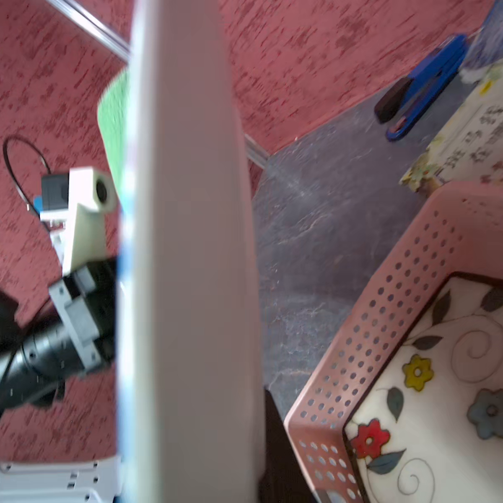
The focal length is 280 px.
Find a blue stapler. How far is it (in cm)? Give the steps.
Position in the image: (416, 89)
Opposite edges: (410, 73), (436, 96)
Apparent span = √((436 − 410)² + (96 − 73)²) = 35 px
Real span ≈ 5.6 cm
Depth = focal length × real span / apparent span = 280 × 5.6 / 35 = 44.8 cm
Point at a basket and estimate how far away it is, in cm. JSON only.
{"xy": [469, 233], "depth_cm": 29.7}
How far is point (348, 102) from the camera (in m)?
0.66
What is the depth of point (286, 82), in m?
0.67
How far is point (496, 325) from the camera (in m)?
0.23
